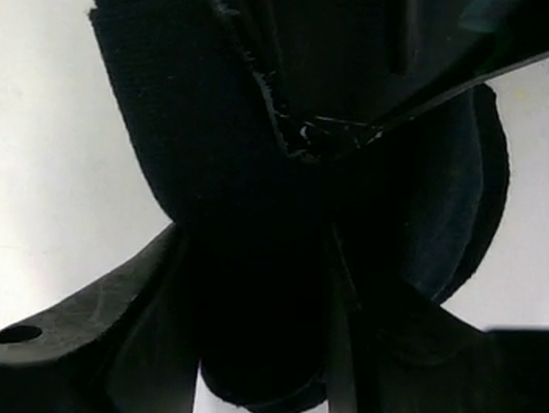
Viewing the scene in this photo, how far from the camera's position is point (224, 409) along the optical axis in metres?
0.19

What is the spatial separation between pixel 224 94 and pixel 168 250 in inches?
1.20

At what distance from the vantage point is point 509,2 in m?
0.08

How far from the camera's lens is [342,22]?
0.08 meters

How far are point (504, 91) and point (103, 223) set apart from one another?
0.341 ft

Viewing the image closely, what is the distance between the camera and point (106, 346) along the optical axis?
0.239ft

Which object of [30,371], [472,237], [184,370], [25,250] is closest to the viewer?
[30,371]

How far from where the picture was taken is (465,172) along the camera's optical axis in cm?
11.9

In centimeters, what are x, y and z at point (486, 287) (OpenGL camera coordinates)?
(5.6, -2.1, -16.2)

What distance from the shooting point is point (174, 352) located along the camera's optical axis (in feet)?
0.31

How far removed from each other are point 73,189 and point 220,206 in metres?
0.06

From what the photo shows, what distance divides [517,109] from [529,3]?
6.5cm

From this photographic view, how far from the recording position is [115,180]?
15.3cm

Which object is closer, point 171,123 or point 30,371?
point 30,371

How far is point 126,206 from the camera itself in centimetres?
15.7

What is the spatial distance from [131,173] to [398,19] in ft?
0.29

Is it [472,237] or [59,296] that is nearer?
[472,237]

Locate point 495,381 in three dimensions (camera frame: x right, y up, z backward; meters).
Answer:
(0.012, -0.009, -0.033)

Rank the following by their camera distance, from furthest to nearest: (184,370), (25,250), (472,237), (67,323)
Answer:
(25,250) > (472,237) > (184,370) > (67,323)

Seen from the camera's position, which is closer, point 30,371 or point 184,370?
point 30,371

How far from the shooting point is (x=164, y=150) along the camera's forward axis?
0.365 feet

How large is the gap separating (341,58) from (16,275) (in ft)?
0.39

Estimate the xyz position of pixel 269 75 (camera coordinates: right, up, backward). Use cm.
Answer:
(-0.1, 2.0, -9.4)
